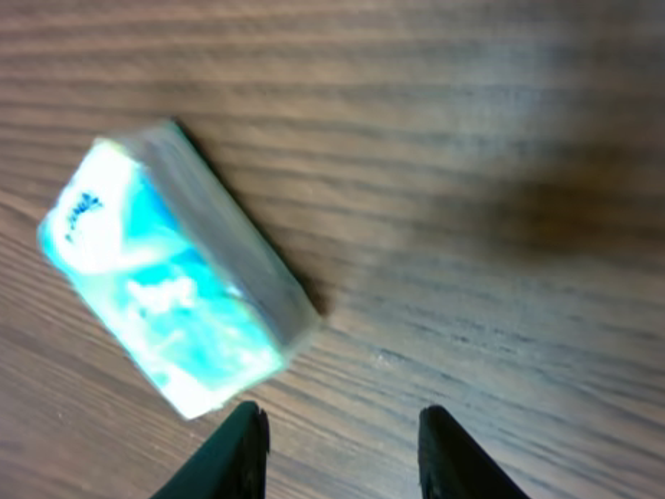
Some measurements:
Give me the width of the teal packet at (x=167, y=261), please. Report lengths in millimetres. 51 mm.
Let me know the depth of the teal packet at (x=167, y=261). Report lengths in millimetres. 116 mm.
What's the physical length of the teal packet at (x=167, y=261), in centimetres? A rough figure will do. 7 cm.
